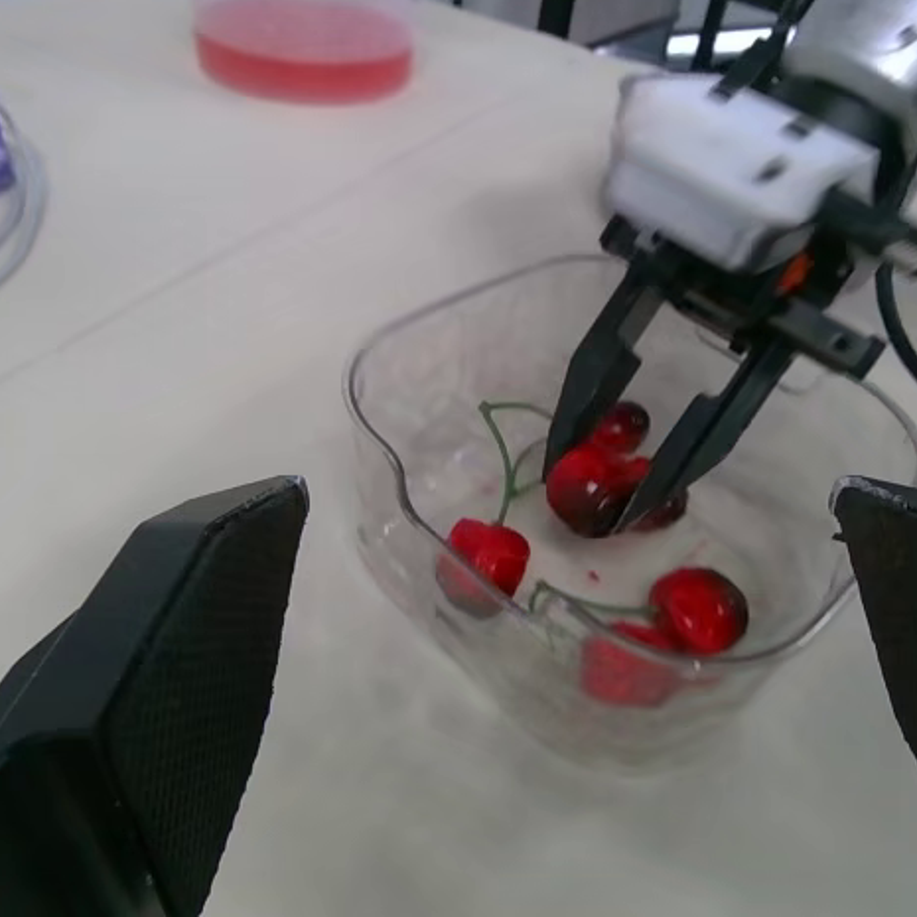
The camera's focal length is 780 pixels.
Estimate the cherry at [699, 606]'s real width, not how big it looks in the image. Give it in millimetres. My estimate is 30 mm.
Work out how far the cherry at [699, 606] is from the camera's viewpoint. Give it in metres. Close to 0.251 m.
